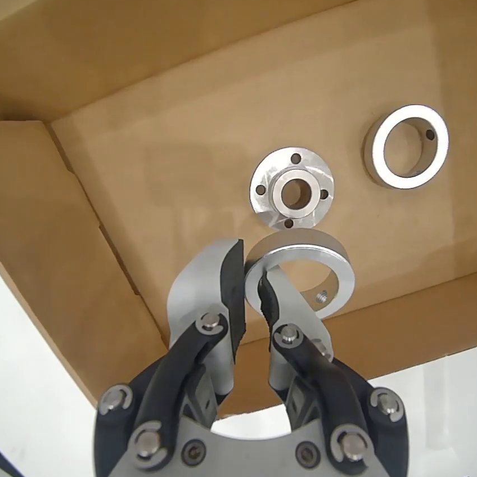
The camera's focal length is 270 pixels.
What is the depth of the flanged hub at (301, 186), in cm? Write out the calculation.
Real size ≈ 5.6 cm
Edge pixels: (250, 190), (333, 185)
Size in the image = √((333 - 250)² + (190 - 185)²) = 83 px
Distance = focal length × real size / size in the image = 270 × 5.6 / 83 = 18.2 cm
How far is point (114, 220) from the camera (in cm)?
19.0
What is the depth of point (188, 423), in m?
0.064
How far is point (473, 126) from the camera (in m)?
0.171
